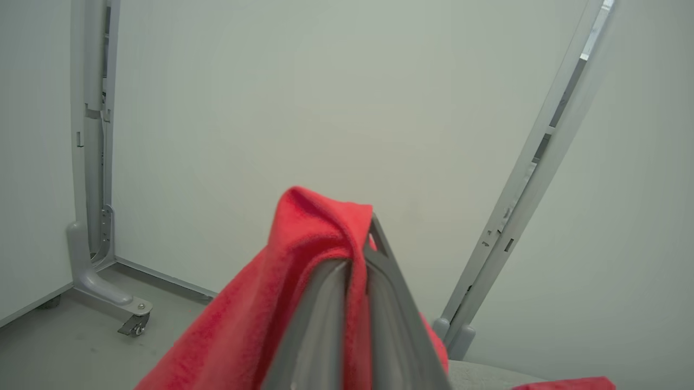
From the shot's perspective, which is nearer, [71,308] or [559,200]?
[559,200]

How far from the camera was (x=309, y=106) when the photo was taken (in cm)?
59.4

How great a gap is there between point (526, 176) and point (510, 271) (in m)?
0.233

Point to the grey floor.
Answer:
[49,352]

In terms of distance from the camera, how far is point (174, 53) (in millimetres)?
591

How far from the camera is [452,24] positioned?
1.691 ft

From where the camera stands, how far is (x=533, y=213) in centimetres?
59.8

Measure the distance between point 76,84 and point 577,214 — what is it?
1115mm

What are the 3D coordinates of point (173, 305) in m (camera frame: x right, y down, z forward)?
(-0.513, 0.331, 0.772)

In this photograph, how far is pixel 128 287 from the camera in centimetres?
77.9

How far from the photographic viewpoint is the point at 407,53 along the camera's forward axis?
540 millimetres

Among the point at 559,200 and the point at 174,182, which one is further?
the point at 174,182

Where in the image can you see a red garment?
(255, 330)

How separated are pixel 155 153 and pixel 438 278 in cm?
78.8

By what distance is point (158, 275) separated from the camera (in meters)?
0.777

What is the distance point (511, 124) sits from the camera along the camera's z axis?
556 millimetres

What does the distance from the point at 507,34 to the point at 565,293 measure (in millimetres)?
612

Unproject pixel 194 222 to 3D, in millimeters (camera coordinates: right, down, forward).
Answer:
(-408, 76, 710)

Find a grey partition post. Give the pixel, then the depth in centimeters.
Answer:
(534, 163), 57.7 centimeters

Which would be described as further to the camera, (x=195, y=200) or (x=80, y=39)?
(x=195, y=200)
